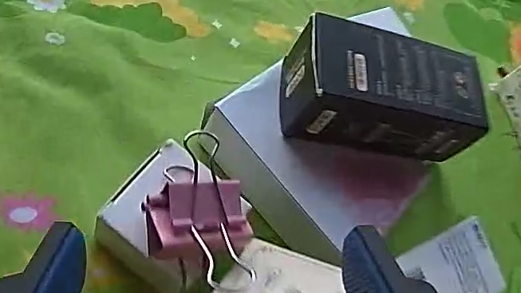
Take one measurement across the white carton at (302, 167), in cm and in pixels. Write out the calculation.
True size ≈ 9.0 cm
Opposite edges: (215, 105), (388, 228)
Size in the image = √((388 − 215)² + (228 − 105)²) = 212 px
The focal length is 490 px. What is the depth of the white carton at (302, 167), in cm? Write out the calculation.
Depth = focal length × true size ÷ size in the image = 490 × 9.0 ÷ 212 = 20.8 cm
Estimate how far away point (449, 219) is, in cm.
24.4
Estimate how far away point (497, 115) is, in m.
0.29
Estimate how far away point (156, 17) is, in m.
0.26
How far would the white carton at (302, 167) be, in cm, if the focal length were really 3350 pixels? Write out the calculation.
Depth = focal length × true size ÷ size in the image = 3350 × 9.0 ÷ 212 = 142.2 cm
